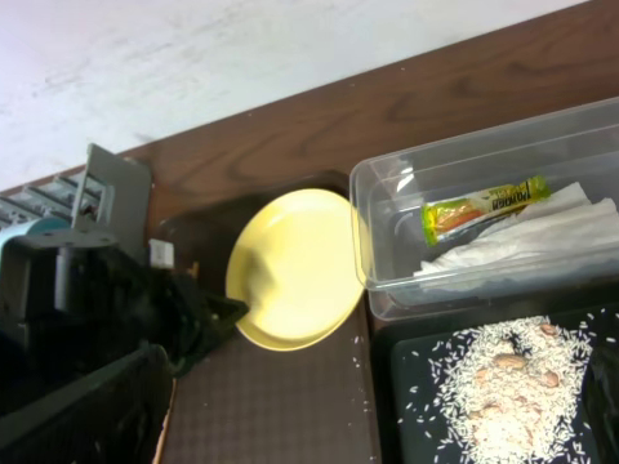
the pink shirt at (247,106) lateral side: can't see any pink shirt
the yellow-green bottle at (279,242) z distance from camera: not in the image
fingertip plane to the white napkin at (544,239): 291 mm
